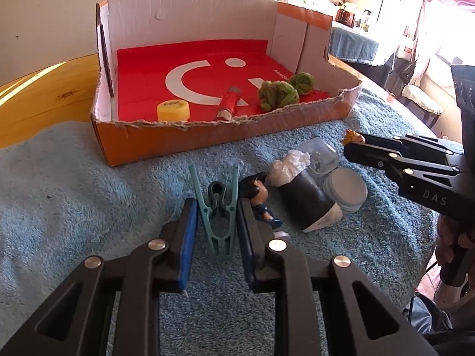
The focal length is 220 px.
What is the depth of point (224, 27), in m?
0.304
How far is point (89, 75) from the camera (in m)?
0.280
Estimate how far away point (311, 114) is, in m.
0.193
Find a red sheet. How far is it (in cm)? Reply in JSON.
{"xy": [195, 72], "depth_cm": 28.0}
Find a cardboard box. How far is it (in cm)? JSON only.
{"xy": [295, 32], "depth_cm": 28.5}
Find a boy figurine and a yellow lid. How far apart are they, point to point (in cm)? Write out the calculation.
Boy figurine: at (250, 188), depth ≈ 13.2 cm
Yellow lid: at (174, 110), depth ≈ 18.0 cm
Difference across the image ≈ 8.1 cm
Depth difference = 18.0 - 13.2 = 4.8 cm
Total distance = √(difference across the image² + depth difference²) = √(8.1² + 4.8²) = 9.4 cm
